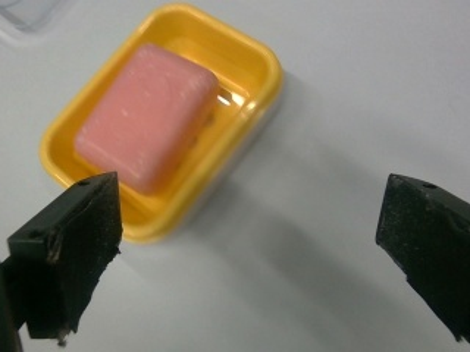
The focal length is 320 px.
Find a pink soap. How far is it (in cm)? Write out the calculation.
Position in the image: (138, 132)
Endpoints: (107, 89), (191, 143)
Apparent size = √((191 - 107)² + (143 - 89)²) = 100 px
Actual size ≈ 5.6 cm
Depth = focal length · actual size / apparent size = 320 · 5.6 / 100 = 17.9 cm
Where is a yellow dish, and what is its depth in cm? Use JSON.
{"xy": [179, 28], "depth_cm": 20.0}
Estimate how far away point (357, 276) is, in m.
0.173
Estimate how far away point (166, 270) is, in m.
0.186
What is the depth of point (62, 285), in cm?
6.6
